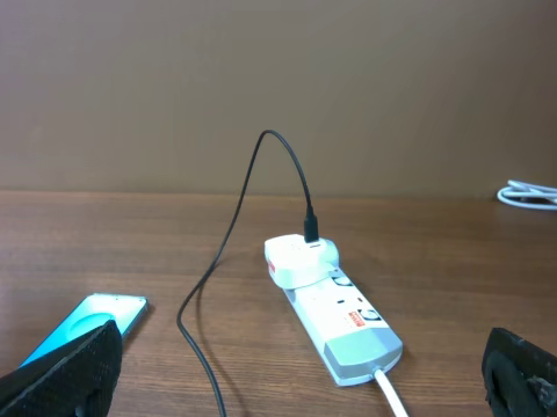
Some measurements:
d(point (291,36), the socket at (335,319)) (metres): 0.410
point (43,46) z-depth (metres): 0.581
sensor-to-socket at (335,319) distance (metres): 0.332
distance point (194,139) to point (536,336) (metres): 0.531
